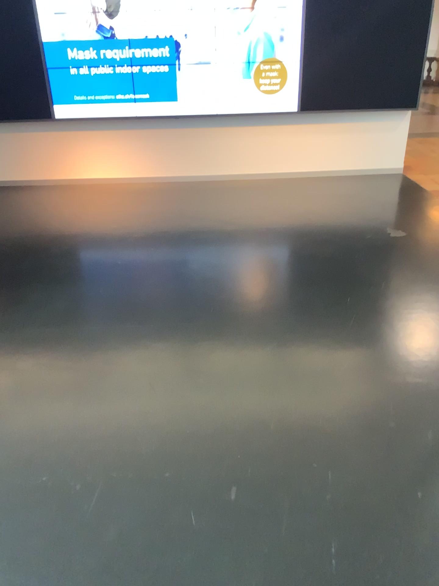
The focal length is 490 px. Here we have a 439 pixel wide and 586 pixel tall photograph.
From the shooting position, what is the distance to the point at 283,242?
15.7ft

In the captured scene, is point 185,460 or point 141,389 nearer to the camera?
point 185,460

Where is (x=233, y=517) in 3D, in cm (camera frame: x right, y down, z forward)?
(6, 97, 205)

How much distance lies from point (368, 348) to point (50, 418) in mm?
1985

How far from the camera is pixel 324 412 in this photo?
2.62 meters

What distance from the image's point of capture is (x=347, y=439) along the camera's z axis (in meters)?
2.44

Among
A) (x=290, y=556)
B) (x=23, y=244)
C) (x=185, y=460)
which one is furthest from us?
(x=23, y=244)

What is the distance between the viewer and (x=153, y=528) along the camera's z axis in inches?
78.9

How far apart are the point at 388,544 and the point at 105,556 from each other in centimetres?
112

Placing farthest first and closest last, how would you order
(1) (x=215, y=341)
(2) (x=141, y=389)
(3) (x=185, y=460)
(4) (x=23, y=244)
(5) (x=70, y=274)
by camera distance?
(4) (x=23, y=244) → (5) (x=70, y=274) → (1) (x=215, y=341) → (2) (x=141, y=389) → (3) (x=185, y=460)

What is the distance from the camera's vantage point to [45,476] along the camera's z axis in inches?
88.5

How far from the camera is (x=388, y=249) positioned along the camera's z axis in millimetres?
4609

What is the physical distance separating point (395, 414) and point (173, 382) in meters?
1.25

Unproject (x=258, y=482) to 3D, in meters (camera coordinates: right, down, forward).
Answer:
(0.18, 0.89, 2.20)

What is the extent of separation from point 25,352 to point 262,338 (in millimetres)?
1569

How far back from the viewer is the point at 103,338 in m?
3.29

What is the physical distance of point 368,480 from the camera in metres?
2.20

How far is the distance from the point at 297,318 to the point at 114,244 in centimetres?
216

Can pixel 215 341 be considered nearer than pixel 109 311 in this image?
Yes

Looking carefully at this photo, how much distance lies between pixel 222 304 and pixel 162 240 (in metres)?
1.48

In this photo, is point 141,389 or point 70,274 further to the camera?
point 70,274

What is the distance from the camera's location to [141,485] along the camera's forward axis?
2199 mm

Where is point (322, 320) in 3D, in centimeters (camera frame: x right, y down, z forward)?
(75, 24, 349)
